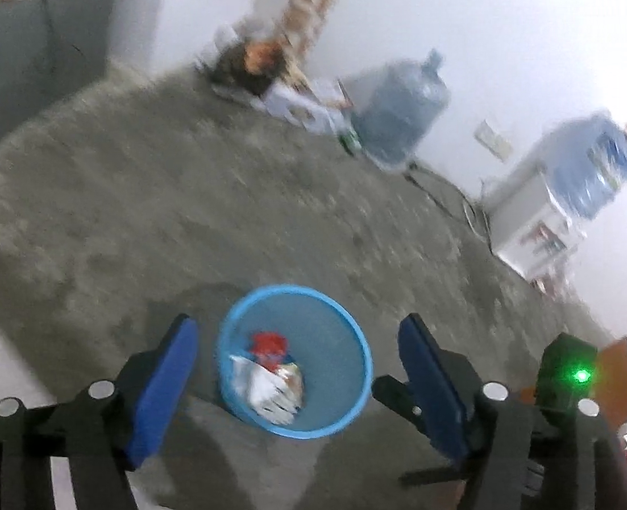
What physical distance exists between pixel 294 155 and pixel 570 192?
1065 millimetres

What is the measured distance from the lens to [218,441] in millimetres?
602

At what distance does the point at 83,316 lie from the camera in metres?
0.60

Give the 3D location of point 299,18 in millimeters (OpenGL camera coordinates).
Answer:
(-41, 865, -1077)

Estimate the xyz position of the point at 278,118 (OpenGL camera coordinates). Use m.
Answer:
(-0.125, 0.503, -1.225)

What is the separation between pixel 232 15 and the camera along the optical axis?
120.0cm

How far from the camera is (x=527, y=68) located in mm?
1016

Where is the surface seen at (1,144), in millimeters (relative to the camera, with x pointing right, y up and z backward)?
(-895, 304, -671)

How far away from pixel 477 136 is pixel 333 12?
775mm

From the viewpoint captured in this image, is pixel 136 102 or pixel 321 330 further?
pixel 136 102

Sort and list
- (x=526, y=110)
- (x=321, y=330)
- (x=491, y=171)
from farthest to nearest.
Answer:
(x=491, y=171) → (x=526, y=110) → (x=321, y=330)

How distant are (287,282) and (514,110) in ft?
3.68

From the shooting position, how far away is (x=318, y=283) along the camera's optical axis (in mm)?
909

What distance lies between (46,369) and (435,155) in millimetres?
1547

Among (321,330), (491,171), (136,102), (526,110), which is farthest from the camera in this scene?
(491,171)

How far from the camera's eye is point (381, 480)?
0.68m

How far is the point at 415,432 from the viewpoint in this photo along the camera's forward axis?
0.78 metres

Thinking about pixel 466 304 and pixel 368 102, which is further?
pixel 368 102

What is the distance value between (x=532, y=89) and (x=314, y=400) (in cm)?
132.5

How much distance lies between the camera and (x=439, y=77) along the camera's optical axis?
111.9 centimetres

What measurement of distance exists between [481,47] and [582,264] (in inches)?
44.19

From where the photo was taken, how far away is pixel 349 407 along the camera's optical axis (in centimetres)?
55.7
